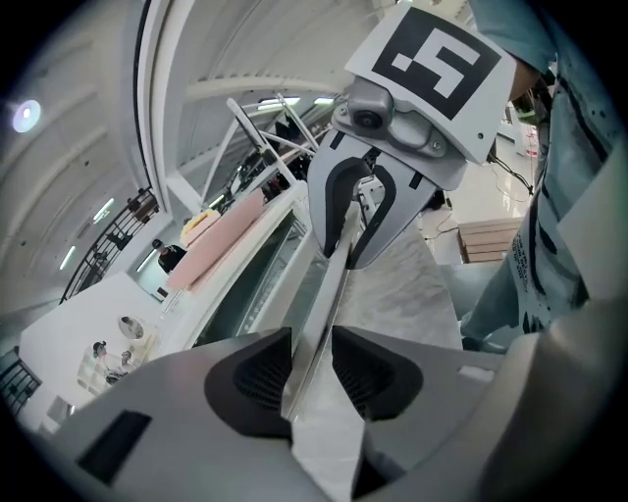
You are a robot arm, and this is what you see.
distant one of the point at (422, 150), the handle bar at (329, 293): The handle bar at (329, 293).
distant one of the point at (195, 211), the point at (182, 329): The point at (195, 211).
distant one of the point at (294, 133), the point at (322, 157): The point at (294, 133).
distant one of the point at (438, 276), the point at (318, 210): The point at (438, 276).
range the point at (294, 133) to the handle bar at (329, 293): 68 inches.
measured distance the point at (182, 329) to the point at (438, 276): 16 inches.
